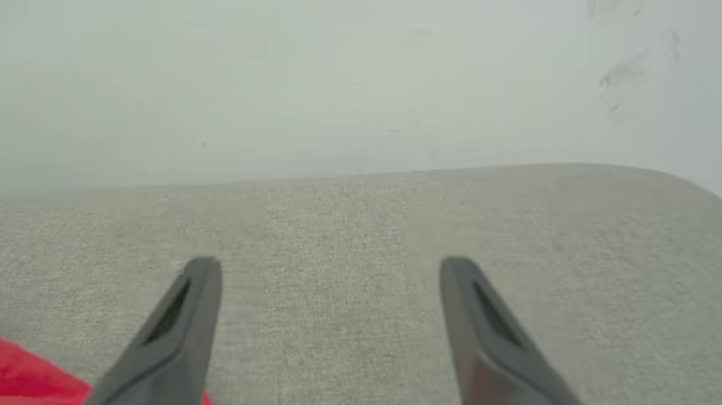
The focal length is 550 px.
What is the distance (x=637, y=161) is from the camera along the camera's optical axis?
0.65 meters

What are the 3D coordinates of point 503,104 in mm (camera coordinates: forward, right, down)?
(602, 151, -105)

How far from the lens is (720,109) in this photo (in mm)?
634

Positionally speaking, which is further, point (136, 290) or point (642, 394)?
point (136, 290)

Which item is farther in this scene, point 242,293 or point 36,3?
point 36,3

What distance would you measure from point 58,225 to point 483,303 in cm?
34.5

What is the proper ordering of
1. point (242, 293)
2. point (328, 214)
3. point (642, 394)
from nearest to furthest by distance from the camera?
1. point (642, 394)
2. point (242, 293)
3. point (328, 214)

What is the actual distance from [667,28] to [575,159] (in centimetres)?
15.8

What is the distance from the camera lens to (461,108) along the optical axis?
59.9 centimetres

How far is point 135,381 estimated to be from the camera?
3.01 inches

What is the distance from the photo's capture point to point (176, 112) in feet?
1.85

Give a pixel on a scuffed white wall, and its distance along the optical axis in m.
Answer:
[171, 13], 0.521 m

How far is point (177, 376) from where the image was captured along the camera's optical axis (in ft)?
0.27

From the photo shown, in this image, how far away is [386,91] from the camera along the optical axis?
581mm

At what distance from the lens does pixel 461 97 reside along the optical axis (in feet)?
1.95

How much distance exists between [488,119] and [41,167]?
489 millimetres

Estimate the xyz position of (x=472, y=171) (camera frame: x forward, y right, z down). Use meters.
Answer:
(0.454, 0.091, -0.024)

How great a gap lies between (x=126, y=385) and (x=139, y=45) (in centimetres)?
52.2
